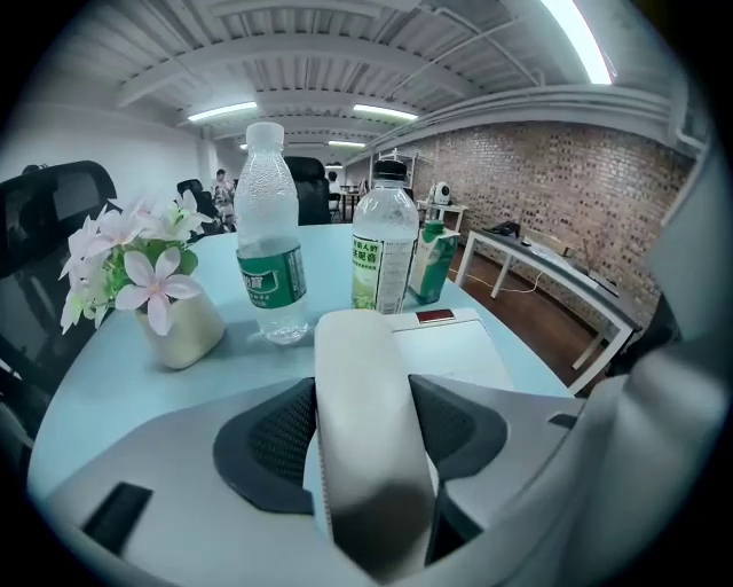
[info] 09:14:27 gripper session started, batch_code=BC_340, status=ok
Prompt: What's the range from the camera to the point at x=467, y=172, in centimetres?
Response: 270.1cm

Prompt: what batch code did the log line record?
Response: the log line recorded batch code BC_340.

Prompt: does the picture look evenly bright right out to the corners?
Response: no, the corners fade to black around a rounded fisheye view.

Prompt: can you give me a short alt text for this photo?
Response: a fisheye view from a gripper facing a light table with bottles, a carton and a pot of pink flowers in an office-like room.

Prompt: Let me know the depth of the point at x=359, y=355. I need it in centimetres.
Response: 9.9cm

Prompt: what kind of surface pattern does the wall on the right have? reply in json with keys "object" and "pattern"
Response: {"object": "right wall", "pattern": "brick"}

